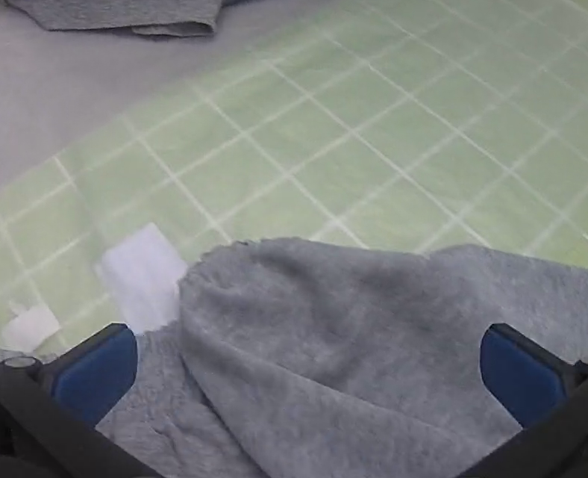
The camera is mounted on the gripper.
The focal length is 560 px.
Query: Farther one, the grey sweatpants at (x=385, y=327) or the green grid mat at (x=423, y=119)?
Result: The green grid mat
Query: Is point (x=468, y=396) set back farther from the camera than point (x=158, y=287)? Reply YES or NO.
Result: NO
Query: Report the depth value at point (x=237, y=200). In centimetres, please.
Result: 27.9 cm
